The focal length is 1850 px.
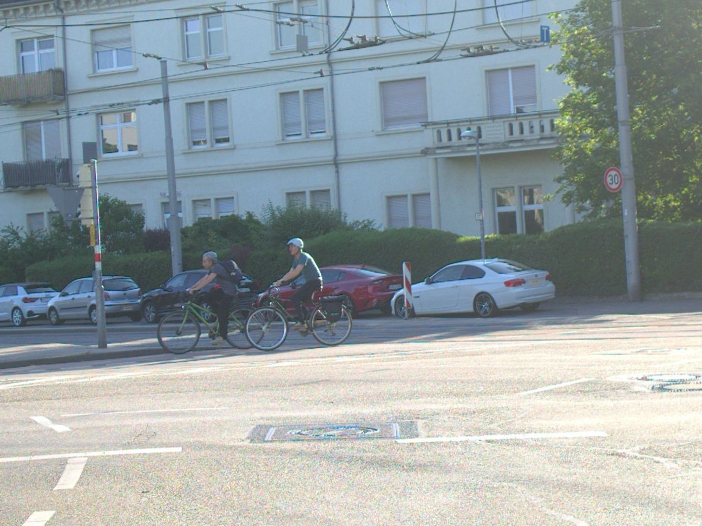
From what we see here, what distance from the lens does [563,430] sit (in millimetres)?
13954

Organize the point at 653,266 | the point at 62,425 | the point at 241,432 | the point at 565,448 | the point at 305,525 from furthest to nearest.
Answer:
the point at 653,266, the point at 62,425, the point at 241,432, the point at 565,448, the point at 305,525

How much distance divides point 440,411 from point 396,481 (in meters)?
4.21

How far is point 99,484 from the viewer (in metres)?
11.7

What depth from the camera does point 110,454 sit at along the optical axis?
13.1 m

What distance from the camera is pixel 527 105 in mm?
68479

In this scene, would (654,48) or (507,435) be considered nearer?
(507,435)

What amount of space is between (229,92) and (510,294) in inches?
1262

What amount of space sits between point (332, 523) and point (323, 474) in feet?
6.70

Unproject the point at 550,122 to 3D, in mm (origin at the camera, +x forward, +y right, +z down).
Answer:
(66014, 7066, -4952)

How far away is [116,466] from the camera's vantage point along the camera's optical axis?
41.1ft

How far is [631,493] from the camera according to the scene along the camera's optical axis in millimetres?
10765

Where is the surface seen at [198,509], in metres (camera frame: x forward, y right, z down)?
(10.52, -0.87, 1.39)

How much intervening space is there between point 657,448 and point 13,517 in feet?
14.9

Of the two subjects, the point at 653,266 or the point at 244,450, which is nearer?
the point at 244,450

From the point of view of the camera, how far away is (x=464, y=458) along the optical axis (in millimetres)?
12430

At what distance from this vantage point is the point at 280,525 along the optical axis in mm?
9852

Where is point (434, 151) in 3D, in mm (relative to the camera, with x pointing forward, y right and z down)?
(70099, 3159, -4177)

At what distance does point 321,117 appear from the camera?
2854 inches

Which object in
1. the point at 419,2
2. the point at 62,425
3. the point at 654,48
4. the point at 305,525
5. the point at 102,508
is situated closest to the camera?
the point at 305,525

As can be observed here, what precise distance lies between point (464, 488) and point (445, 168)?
188 feet

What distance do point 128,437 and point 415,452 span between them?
274cm
